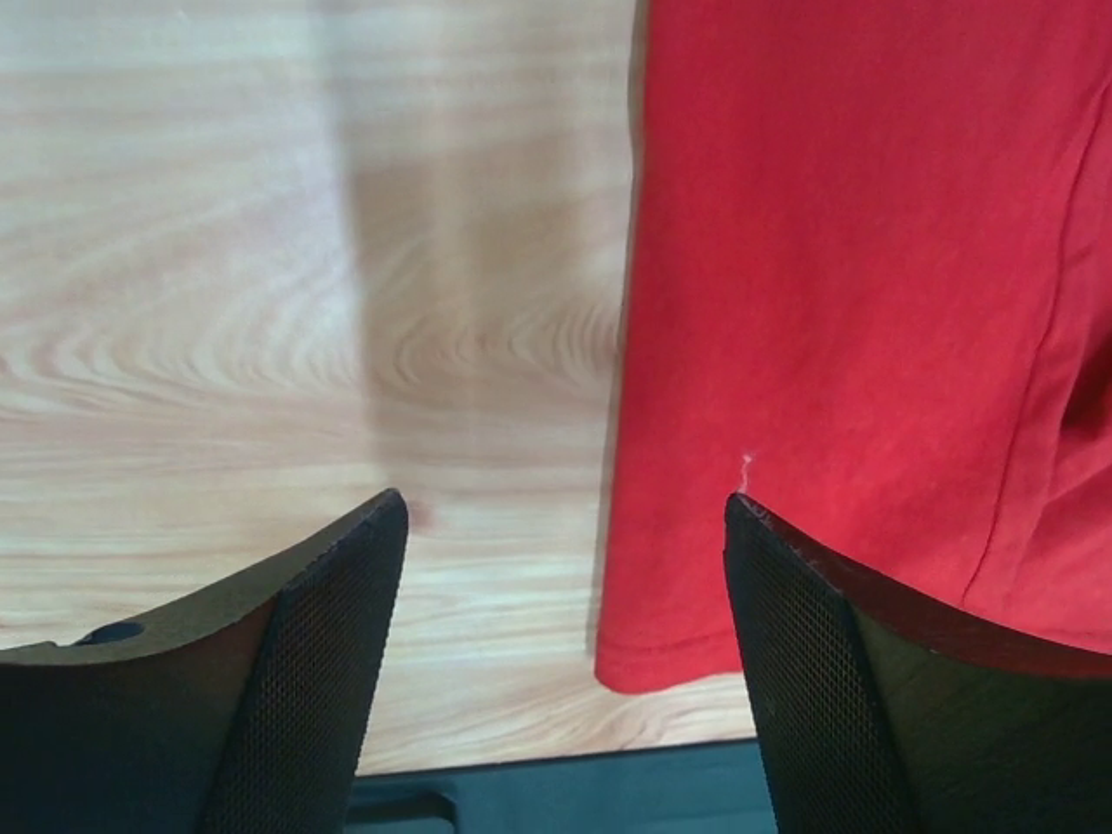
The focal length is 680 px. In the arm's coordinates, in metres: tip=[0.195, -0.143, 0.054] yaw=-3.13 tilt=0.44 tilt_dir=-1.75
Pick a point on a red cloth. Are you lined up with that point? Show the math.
Red cloth: pixel (871, 294)
Spot straight below the gripper: (549, 427)
Offset right in the image ~ 0.085 m
Offset up in the image ~ 0.037 m
Image right, in the arm's axes = (cos(yaw), sin(yaw)) = (cos(-3.13), sin(-3.13)) = (-1.000, -0.012)
Image up, in the arm's axes = (-sin(yaw), cos(yaw)) = (0.012, -1.000)
Move = offset right * image right + offset up * image up = 0.085 * (-1.000, -0.012) + 0.037 * (0.012, -1.000) = (-0.085, -0.038) m
Goal = tip + move = (0.195, -0.143) + (-0.085, -0.038) = (0.110, -0.181) m
Length of the move = sqrt((-0.085)**2 + (-0.038)**2) = 0.093 m
Lined up (within 0.02 m)? 0.093 >= 0.02, so no
